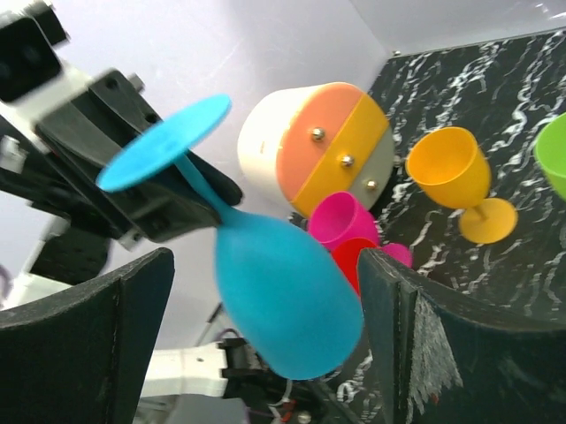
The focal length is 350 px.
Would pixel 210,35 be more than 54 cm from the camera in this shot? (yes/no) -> yes
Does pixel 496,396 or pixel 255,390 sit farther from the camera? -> pixel 255,390
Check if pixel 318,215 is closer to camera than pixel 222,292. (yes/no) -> no
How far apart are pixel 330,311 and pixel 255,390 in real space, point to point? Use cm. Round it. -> 39 cm
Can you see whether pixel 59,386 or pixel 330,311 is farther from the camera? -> pixel 330,311
